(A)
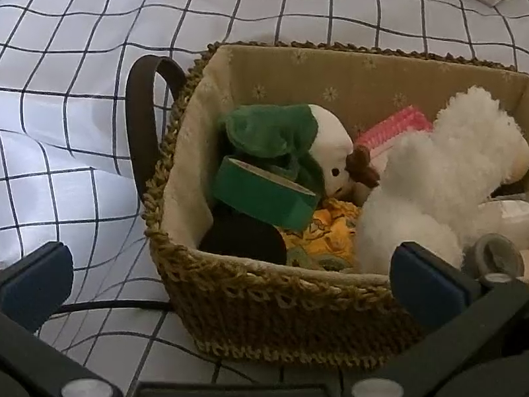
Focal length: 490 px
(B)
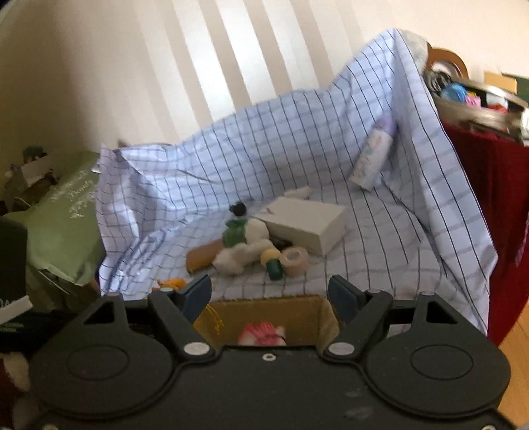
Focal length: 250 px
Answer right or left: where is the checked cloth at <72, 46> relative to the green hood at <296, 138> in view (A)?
left
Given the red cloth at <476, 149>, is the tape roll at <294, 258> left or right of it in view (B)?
left
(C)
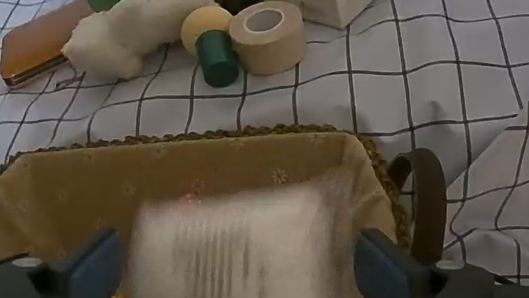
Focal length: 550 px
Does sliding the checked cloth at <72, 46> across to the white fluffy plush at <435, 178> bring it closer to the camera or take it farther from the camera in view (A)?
closer
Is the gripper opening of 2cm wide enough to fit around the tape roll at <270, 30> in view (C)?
no
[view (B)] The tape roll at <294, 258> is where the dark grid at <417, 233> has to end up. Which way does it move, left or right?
left
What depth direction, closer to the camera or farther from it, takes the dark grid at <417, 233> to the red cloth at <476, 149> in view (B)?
closer
